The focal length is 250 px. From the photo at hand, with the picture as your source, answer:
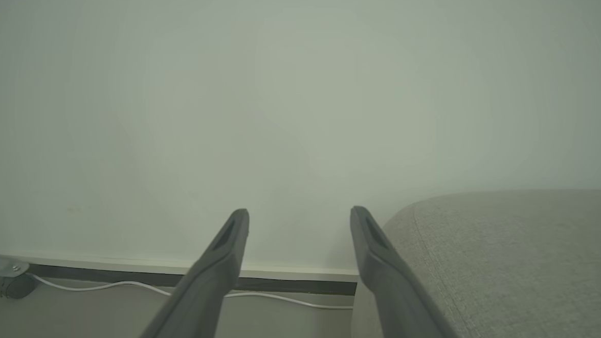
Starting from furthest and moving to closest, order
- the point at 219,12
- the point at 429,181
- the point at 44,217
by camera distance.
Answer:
the point at 44,217 → the point at 429,181 → the point at 219,12

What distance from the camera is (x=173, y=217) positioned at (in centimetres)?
48.6

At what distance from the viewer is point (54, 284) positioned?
0.555 meters

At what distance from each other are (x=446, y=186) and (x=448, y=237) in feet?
0.796

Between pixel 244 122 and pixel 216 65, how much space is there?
0.085m

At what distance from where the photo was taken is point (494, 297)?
0.500ft

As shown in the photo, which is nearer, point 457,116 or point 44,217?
point 457,116

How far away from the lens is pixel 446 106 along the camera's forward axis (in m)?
0.368

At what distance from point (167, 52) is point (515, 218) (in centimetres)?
44.6

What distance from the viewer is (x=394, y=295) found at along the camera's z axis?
0.220 feet

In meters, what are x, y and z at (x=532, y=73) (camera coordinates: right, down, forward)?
(0.309, -0.128, 0.342)

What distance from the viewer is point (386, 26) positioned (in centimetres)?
33.2

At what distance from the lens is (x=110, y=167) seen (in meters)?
0.442

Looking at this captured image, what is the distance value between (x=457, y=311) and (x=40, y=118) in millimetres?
622

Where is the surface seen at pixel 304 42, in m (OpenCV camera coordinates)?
(0.005, -0.165, 0.345)

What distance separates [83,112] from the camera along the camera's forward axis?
1.311ft

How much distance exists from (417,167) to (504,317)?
0.968 ft

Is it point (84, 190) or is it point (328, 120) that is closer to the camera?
point (328, 120)

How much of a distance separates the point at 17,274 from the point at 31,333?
0.158m

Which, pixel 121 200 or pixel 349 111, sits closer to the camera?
pixel 349 111

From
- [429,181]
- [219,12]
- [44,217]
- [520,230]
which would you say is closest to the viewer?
[520,230]

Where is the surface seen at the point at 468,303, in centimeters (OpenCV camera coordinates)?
(11.1, 8.8, 15.8)

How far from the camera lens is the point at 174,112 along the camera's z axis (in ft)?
1.292
